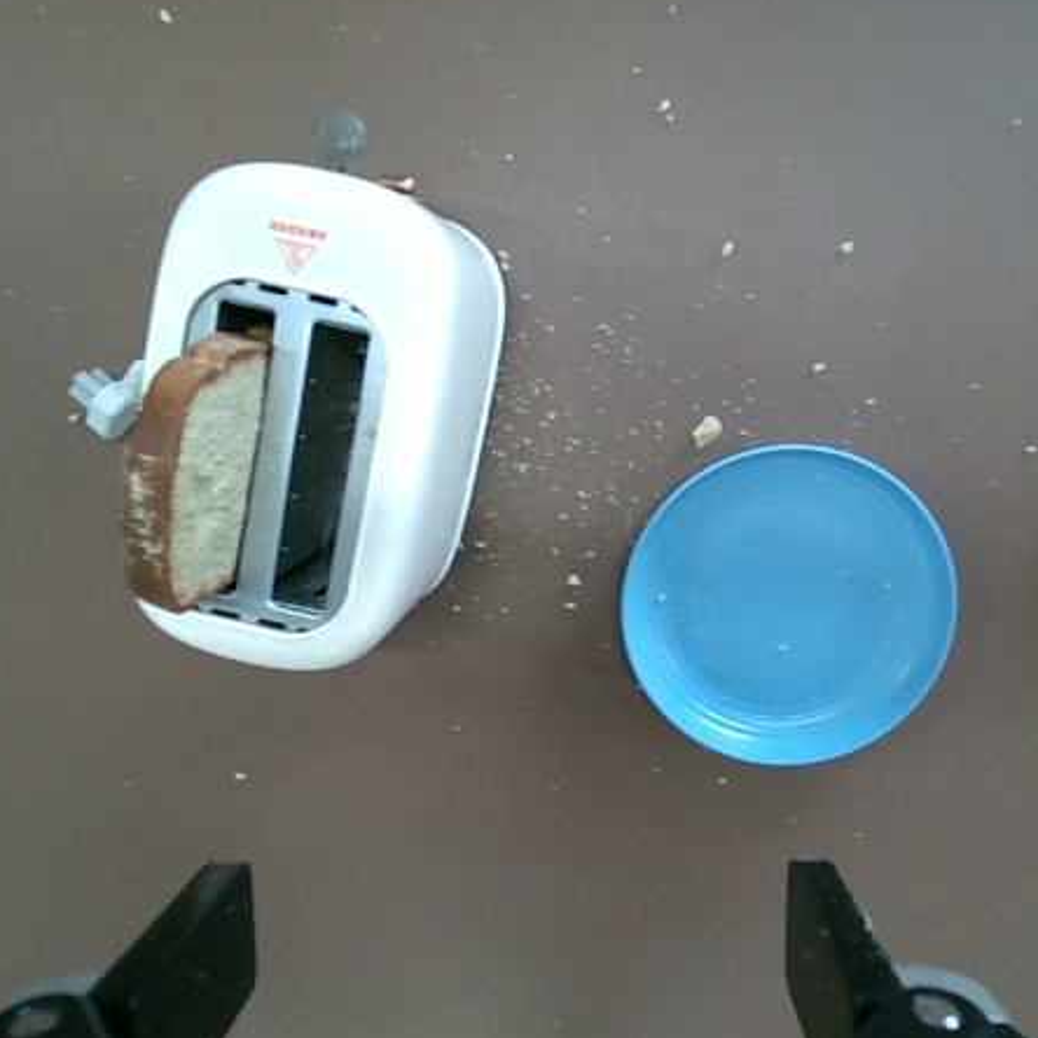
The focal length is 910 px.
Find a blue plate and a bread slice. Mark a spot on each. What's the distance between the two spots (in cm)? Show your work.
Blue plate: pixel (789, 609), depth ~ 55.8 cm
Bread slice: pixel (190, 457), depth ~ 33.4 cm
Offset in the image plane ~ 28.2 cm
Depth offset = 55.8 - 33.4 = 22.4 cm
Distance = sqrt(offset in the image plane**2 + depth offset**2) = sqrt(28.2**2 + 22.4**2) = 36.0 cm
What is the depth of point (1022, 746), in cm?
57.5
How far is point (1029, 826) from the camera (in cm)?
58.6
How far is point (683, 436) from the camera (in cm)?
54.4
